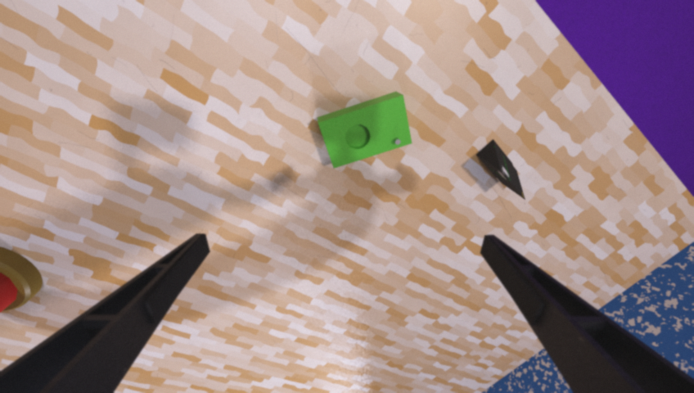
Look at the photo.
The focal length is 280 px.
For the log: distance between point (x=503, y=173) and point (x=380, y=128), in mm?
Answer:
139 millimetres
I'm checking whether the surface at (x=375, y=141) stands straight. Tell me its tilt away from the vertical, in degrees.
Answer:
90 deg
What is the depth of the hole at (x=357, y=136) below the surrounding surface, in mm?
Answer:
7 millimetres
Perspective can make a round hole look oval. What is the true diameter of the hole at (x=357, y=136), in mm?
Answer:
25 millimetres
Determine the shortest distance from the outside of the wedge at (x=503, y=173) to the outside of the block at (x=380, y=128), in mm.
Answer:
93 millimetres
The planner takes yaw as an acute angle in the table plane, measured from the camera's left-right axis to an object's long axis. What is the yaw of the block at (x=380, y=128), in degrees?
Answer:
16 deg
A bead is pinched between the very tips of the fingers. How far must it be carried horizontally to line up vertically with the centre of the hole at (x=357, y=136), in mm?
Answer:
35 millimetres
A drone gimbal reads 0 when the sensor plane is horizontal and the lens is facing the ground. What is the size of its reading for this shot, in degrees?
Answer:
29 deg
